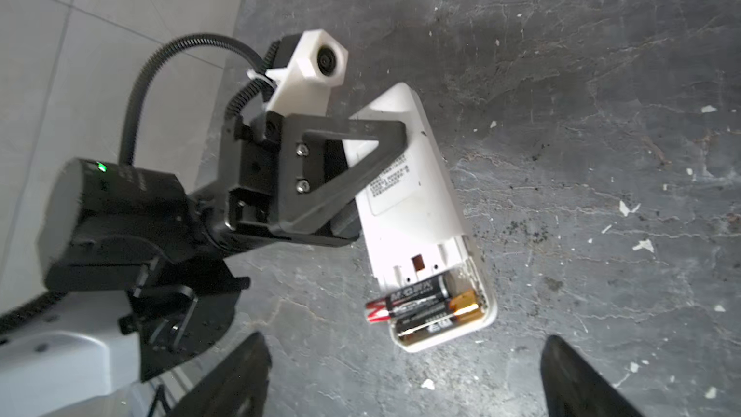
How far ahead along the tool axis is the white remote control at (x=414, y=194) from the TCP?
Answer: The approach depth from the fingertips to the white remote control at (x=414, y=194) is about 7.8 cm.
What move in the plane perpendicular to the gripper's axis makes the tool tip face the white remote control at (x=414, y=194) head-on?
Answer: To aim the arm at the white remote control at (x=414, y=194), jog it 0.6 cm to the right and 0.1 cm up.
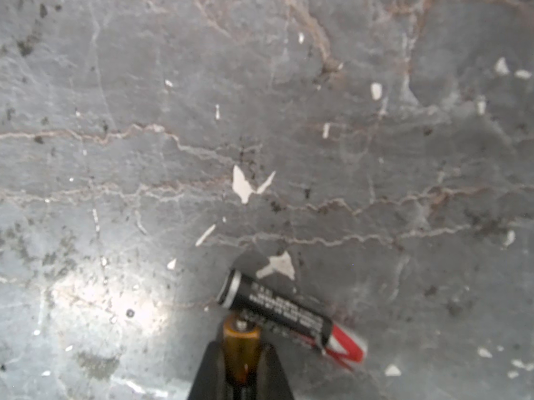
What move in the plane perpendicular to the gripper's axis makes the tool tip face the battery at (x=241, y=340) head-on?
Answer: To aim the arm at the battery at (x=241, y=340), jog it 0.0 cm to the right and 1.1 cm up.
